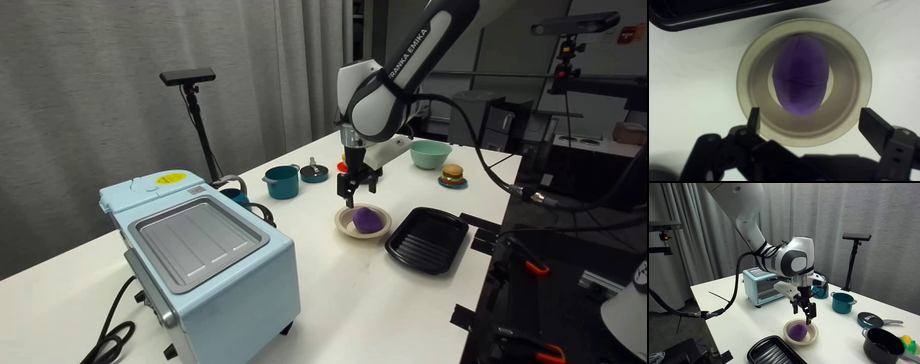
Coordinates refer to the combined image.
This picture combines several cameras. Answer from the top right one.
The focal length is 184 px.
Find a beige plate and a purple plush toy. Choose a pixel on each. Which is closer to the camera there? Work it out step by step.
Beige plate: pixel (862, 83), depth ≈ 21.8 cm
Purple plush toy: pixel (800, 75), depth ≈ 18.0 cm
Compare the depths: 18.0 < 21.8
Closer to the camera: purple plush toy
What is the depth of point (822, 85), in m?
0.187
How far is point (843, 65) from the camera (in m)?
0.228
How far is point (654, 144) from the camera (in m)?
0.305
